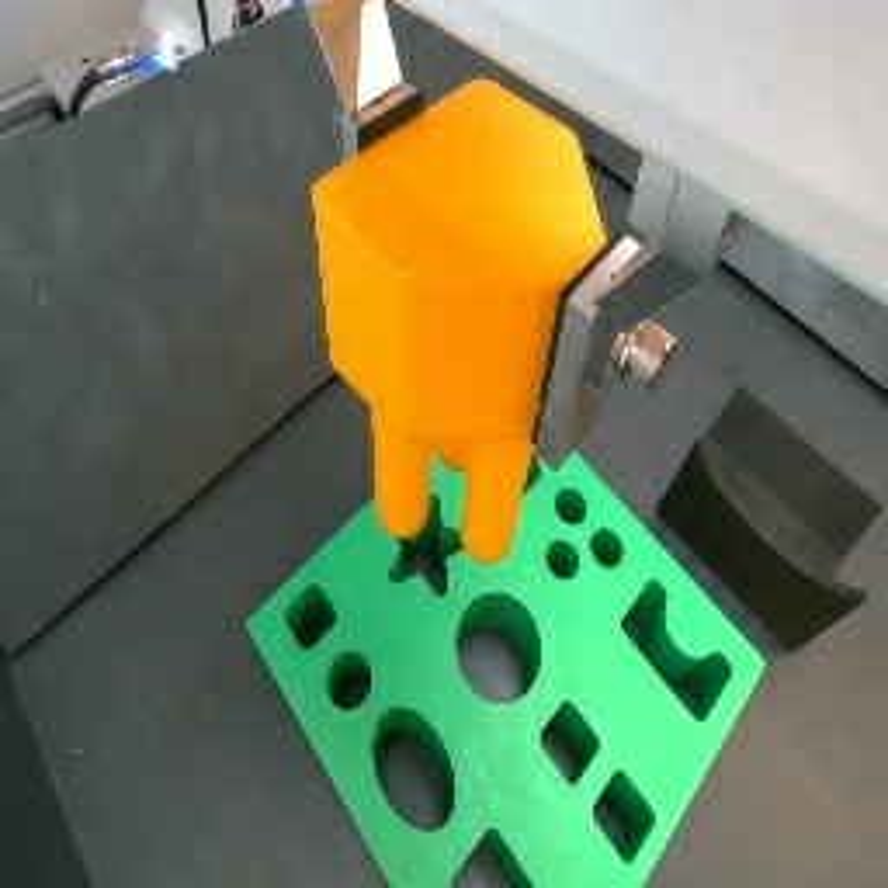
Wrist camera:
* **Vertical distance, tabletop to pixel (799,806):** 0 inches
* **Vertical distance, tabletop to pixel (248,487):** 0 inches
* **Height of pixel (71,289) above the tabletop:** 4 inches
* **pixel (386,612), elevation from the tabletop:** 2 inches
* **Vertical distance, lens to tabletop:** 15 inches
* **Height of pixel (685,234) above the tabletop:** 13 inches
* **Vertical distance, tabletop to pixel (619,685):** 2 inches
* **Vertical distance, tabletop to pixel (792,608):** 1 inch
